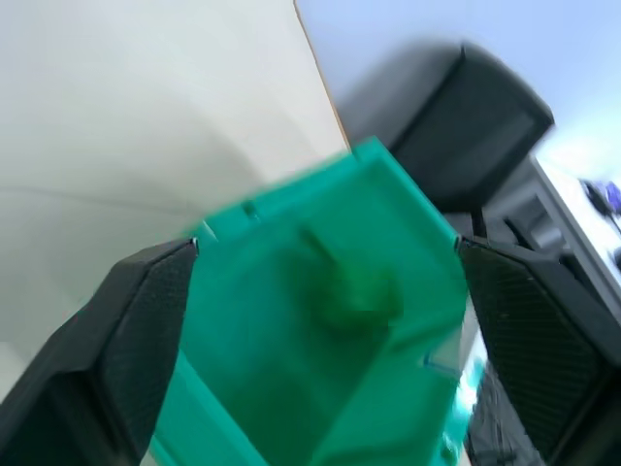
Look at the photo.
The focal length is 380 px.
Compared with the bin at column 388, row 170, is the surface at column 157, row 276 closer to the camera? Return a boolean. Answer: True
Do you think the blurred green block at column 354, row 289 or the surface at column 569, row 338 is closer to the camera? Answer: The surface at column 569, row 338, it seems.
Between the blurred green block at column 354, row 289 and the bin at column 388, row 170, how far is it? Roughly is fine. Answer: roughly 4 inches
